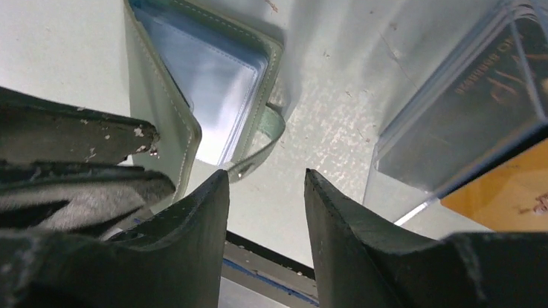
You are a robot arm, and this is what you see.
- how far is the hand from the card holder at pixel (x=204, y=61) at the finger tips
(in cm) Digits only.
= 6.2
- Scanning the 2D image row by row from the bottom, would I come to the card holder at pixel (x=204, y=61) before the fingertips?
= no
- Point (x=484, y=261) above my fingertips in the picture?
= no
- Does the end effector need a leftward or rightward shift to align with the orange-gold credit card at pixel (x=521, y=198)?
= right
